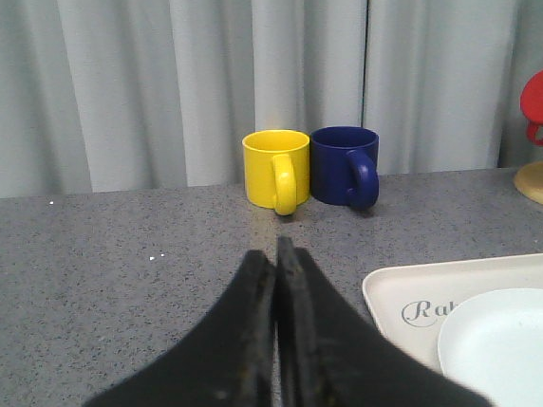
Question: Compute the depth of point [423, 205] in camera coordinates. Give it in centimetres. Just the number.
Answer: 59.5

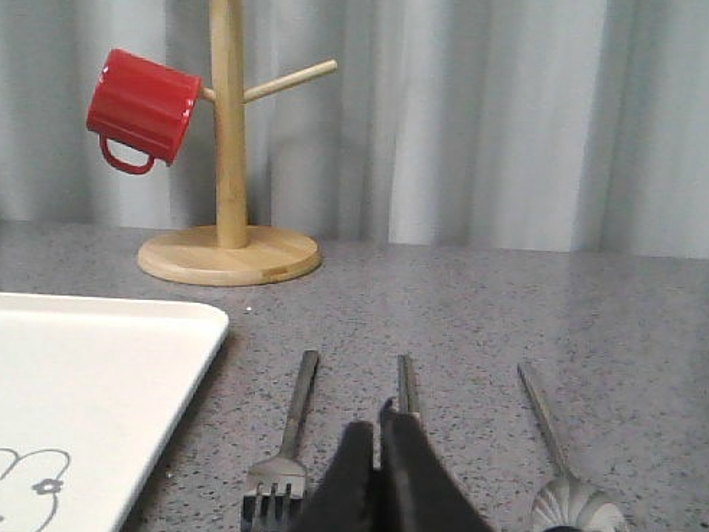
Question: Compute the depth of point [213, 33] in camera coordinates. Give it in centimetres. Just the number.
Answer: 54.7

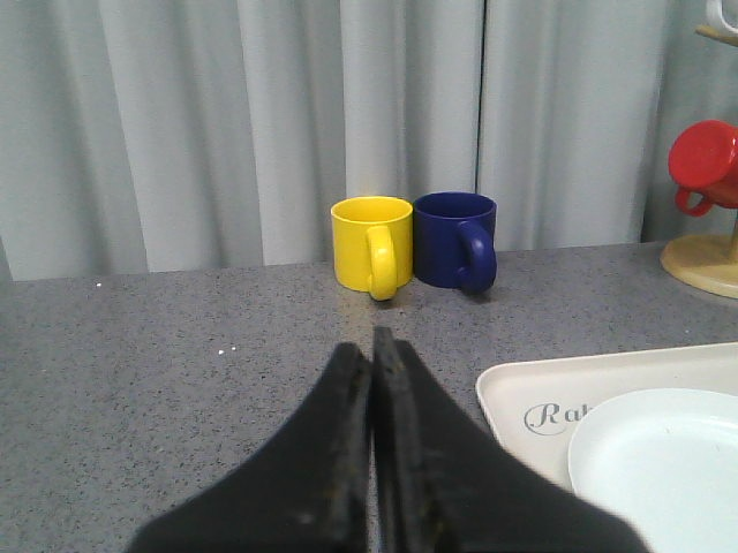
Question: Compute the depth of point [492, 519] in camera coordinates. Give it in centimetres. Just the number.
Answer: 6.0

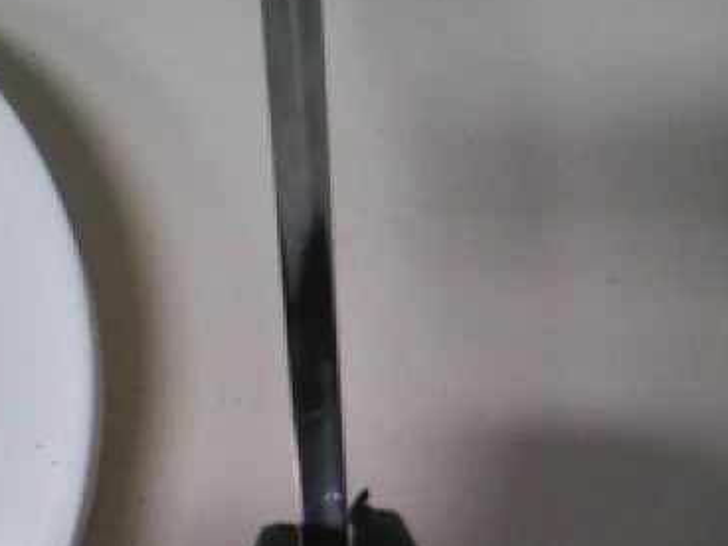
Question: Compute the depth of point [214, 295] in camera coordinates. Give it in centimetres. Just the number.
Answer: 18.5

